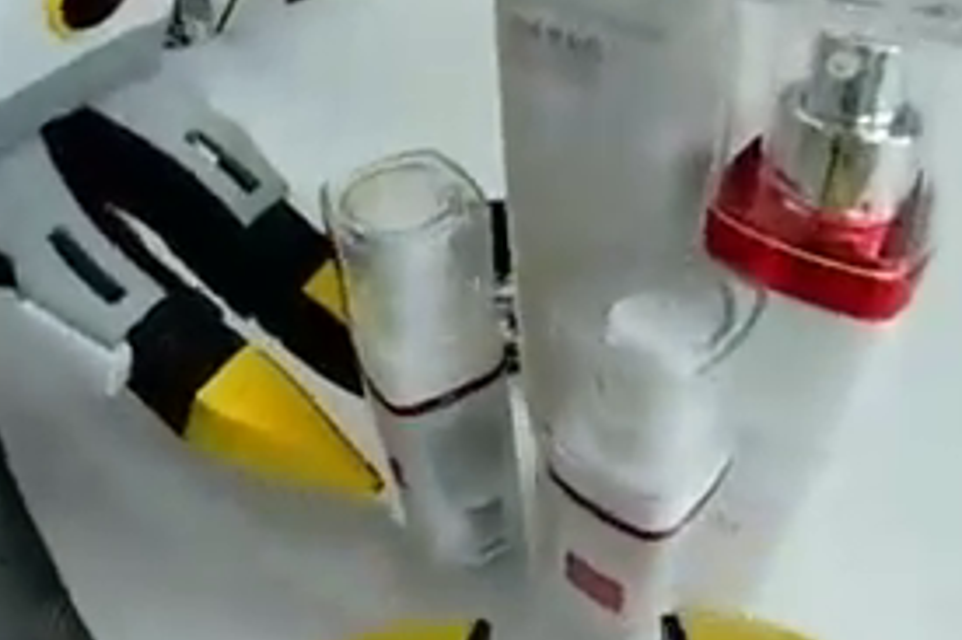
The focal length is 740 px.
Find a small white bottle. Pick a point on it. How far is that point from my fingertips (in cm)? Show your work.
Where the fingertips would meet: at (641, 591), depth ≈ 12.8 cm
Small white bottle: at (414, 229), depth ≈ 13.1 cm
Ahead = object depth − fingertip depth = 13.1 − 12.8 = 0.3 cm
Right of the fingertips ≈ -4.1 cm
Down from the fingertips ≈ -6.6 cm
Distance = √(ahead² + right² + down²) = √(0.3² + (-4.1)² + (-6.6)²) = 7.8 cm
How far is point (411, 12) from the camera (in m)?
0.539
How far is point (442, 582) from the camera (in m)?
0.198
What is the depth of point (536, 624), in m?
0.190
